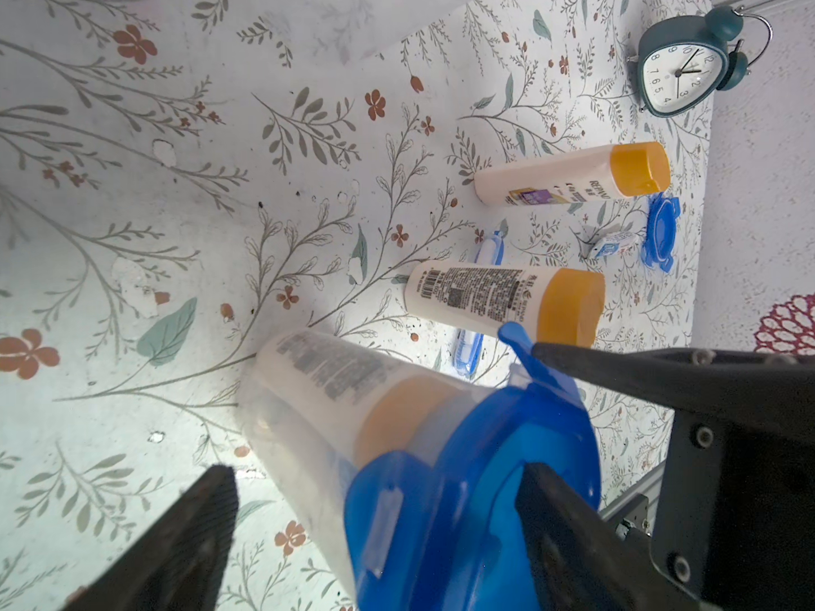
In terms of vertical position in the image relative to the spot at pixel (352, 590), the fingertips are further up.
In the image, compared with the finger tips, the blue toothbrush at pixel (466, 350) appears higher.
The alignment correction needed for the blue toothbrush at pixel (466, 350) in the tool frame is 6.0 cm to the right and 9.3 cm down.
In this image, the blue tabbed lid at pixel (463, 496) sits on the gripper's right.
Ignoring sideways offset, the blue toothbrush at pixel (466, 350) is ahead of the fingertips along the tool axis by 16.8 cm.
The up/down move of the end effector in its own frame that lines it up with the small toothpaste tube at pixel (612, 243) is 7.2 cm down.
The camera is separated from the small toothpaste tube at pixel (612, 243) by 40.8 cm.
